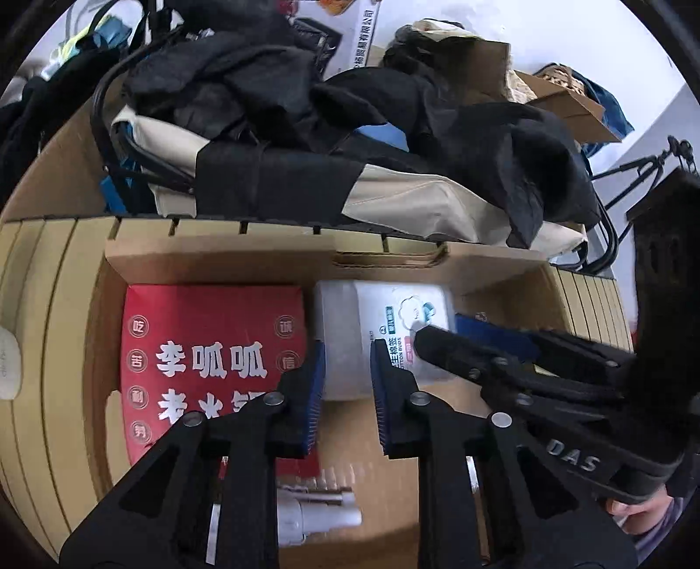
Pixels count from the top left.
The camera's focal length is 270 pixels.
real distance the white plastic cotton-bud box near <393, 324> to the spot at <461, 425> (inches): 3.0
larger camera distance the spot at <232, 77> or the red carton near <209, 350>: spot at <232, 77>
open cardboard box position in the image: <279, 263>
